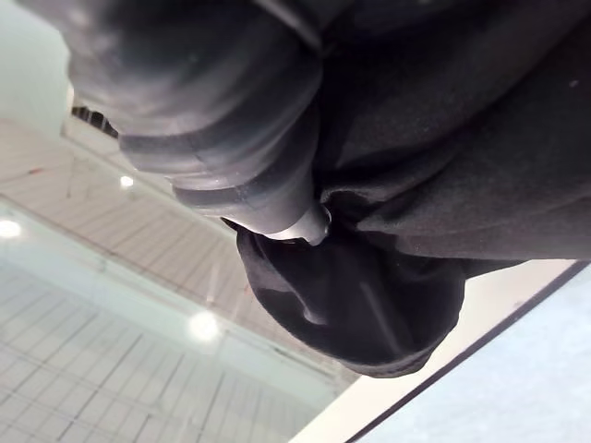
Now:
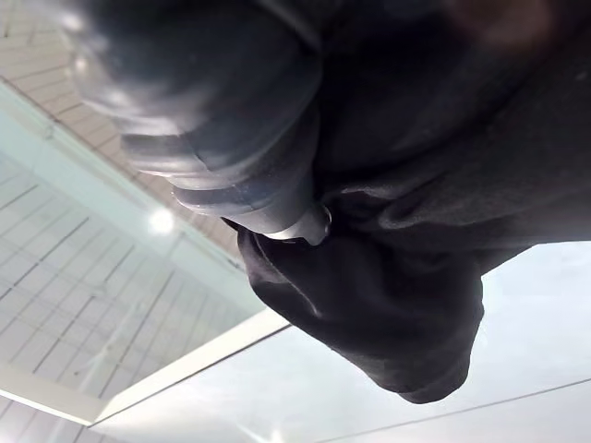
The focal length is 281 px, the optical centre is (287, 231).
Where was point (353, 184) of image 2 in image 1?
on the gripper
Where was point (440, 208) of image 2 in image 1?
on the gripper
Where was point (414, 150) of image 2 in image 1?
on the gripper
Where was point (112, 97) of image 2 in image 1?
on the gripper
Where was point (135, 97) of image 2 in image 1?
on the gripper
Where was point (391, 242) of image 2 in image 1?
on the gripper
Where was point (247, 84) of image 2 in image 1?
on the gripper
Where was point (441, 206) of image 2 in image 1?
on the gripper
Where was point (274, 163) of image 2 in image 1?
on the gripper
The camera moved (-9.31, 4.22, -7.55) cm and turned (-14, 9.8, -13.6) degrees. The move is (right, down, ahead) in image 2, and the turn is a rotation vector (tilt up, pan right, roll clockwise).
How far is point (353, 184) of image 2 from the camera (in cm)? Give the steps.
Same point in image 1: it moves with the camera, so can't triangulate
Depth by eye ≈ 7.5 cm
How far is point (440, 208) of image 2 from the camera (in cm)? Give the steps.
Same point in image 1: it moves with the camera, so can't triangulate
Depth by eye ≈ 6.9 cm
